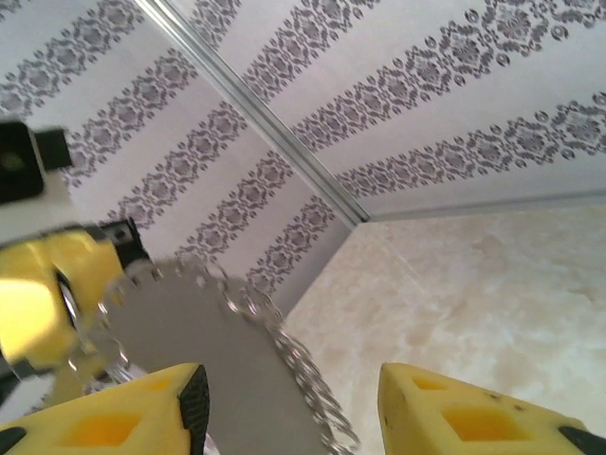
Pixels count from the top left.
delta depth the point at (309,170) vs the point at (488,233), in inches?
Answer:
13.0 inches.
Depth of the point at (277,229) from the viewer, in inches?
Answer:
33.9 inches.
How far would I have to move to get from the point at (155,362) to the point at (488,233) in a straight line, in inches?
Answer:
19.3 inches.
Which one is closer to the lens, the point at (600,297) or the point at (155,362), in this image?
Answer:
The point at (155,362).
